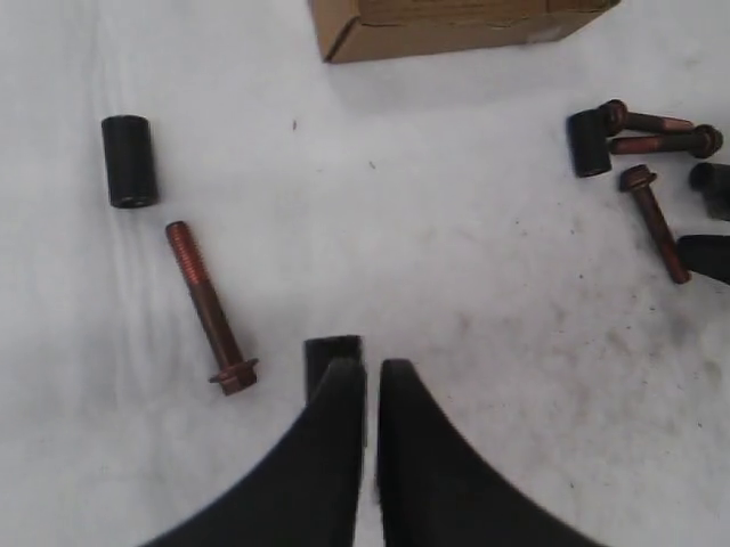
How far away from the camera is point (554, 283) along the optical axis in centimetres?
30.3

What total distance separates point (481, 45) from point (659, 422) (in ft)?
0.752

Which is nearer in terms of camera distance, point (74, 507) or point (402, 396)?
point (402, 396)

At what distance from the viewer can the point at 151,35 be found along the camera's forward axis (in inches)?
9.51

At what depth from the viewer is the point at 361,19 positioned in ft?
0.769

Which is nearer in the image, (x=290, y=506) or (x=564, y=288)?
(x=290, y=506)

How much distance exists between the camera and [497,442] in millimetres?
279

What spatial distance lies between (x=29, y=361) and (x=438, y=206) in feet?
0.616

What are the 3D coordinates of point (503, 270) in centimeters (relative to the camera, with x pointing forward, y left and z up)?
(29.2, -7.1, -1.1)

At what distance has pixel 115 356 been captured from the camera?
0.222 metres

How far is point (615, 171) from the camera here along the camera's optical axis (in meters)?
0.327

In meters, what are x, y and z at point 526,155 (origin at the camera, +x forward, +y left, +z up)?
(0.306, -0.087, 0.051)

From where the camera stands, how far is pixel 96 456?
0.216 m

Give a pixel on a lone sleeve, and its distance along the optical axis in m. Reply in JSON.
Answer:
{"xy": [129, 160], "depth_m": 0.218}

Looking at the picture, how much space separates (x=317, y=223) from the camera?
0.848 ft

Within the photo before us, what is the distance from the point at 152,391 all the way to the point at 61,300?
0.049 m

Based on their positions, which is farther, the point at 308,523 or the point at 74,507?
the point at 74,507

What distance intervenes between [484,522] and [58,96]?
23.0 cm

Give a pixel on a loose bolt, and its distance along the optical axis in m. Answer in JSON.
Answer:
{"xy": [212, 309], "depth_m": 0.229}
